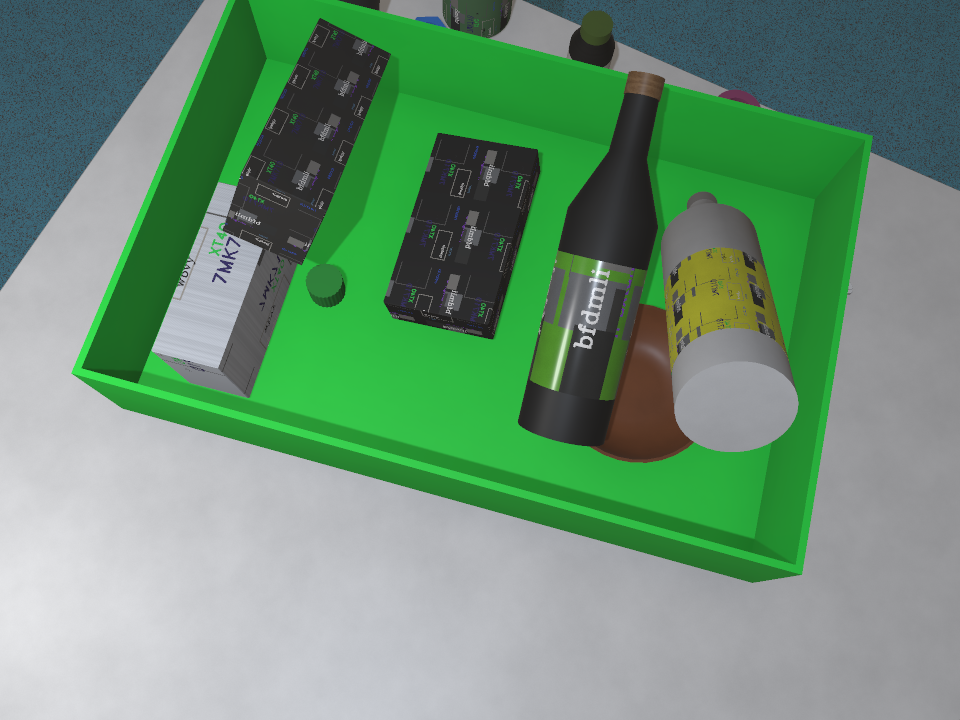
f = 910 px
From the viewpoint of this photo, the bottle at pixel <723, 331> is 67 cm away.
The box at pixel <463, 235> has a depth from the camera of 85 cm.
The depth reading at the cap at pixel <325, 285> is 86 cm.
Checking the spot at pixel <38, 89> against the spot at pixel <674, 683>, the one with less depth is the spot at pixel <674, 683>.
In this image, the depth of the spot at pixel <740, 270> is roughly 73 cm.
